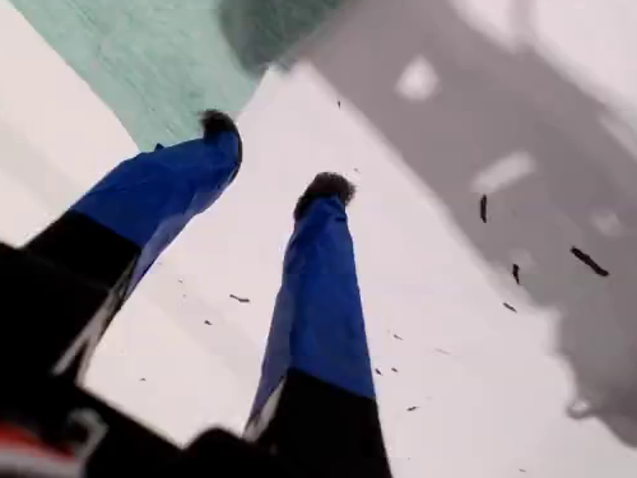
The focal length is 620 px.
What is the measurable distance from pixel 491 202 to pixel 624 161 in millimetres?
42

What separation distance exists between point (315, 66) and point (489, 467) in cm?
20.2

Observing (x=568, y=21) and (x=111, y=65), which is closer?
(x=568, y=21)

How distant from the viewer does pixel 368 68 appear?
0.665 ft

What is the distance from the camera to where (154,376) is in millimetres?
360

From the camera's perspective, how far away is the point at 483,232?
0.224 meters

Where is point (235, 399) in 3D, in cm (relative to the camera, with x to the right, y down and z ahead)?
(-4.6, 8.8, 34.3)

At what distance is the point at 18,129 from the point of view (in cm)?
28.3

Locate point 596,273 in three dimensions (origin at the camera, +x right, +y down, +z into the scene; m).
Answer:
(0.094, 0.012, 0.217)

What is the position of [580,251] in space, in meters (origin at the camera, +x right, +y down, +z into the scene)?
(0.088, 0.004, 0.214)

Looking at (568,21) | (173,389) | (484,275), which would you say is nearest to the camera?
(568,21)

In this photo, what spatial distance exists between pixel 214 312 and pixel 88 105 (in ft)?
0.372

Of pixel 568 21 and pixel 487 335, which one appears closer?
pixel 568 21

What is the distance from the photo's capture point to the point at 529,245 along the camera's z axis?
8.65 inches

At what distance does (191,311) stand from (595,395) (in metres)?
0.184

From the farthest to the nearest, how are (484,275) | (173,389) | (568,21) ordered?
1. (173,389)
2. (484,275)
3. (568,21)

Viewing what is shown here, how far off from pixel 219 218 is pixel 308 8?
0.335ft

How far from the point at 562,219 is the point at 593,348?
0.188ft

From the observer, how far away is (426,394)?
0.929ft

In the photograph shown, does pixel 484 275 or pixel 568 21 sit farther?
pixel 484 275

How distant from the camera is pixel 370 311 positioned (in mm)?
266

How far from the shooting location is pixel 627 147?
0.618 feet

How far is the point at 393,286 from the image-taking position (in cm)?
25.4
